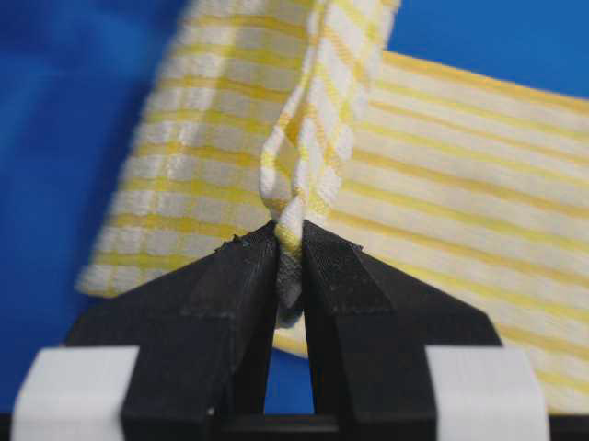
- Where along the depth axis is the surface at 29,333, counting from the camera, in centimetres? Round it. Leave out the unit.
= 21
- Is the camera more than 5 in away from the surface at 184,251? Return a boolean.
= True
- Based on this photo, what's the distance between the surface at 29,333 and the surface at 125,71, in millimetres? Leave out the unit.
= 113
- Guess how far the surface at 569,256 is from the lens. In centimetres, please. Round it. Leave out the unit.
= 22
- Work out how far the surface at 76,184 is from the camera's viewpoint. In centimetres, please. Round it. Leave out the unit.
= 23
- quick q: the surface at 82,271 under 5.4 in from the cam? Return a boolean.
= False
